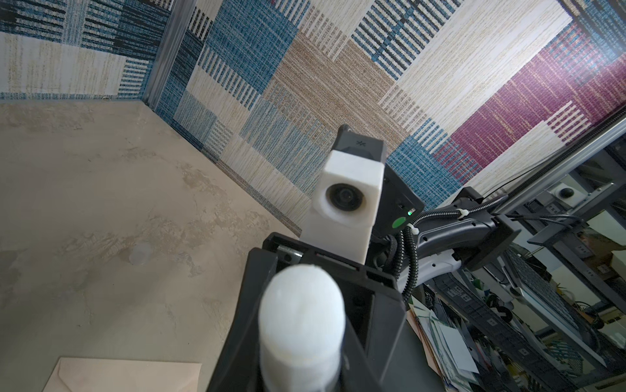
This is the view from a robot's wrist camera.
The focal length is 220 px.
(1) Work out how far the tube at <302, 326> is from the camera's viewpoint. I need it in centimeters. Round it. Spell it out.
Solution: Five centimetres
(2) Work out how far the small pale round cap at <139, 254> is from the camera's viewpoint. I need it in centimeters. Round it. Spell it out.
Solution: Thirty-eight centimetres
(3) Work out how far pixel <237, 52> is from the camera's viewpoint. I need it in centimeters. Round it. Spell it out.
Solution: Sixty-three centimetres
(4) Work out how far pixel <386, 353> is from the camera's viewpoint. I need it in centimeters. Round it. Spell it out.
Solution: Eleven centimetres
(5) Work out how far pixel <461, 167> is from the camera's viewpoint. I need it in centimeters. Round it. Spell it out.
Solution: Sixty-one centimetres
(6) Work out how far pixel <465, 122> is from the camera's viewpoint. I need it in centimeters. Round it. Spell it out.
Solution: Fifty-seven centimetres
(7) Give me the depth of pixel <49, 238>. I need it in centimeters. Round it. Spell it out.
Solution: Thirty-two centimetres
